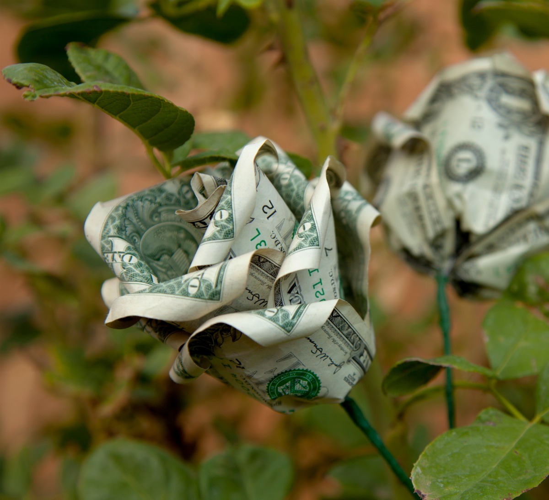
**For my lab report, what is the width of the green leaf seen at 61,34?
A) 1.1 inches
B) 0.6 inches**
A

**what length is the green treasury seal
In inches, please.**
0.7 inches

**From where this photo was taken, how far away is the green treasury seal?
A) 19.3 inches
B) 10.3 inches
C) 36.0 inches
D) 5.5 inches**
B

**Tell me how long the dollar bill petal seen at 282,354 is, end to end.
A) 0.6 inches
B) 0.3 inches
C) 2.4 inches
D) 1.2 inches**
C

**How far into the scene is the green leaf seen at 61,34, counting from the camera?
A) 21.7 inches
B) 13.9 inches
C) 33.8 inches**
B

